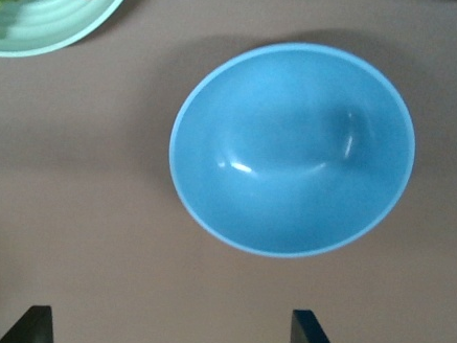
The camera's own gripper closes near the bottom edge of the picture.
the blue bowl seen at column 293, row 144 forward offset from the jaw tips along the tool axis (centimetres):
12
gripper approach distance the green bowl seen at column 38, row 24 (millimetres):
95
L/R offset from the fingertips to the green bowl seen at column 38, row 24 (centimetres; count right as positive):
-9
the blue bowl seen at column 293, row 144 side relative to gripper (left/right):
right
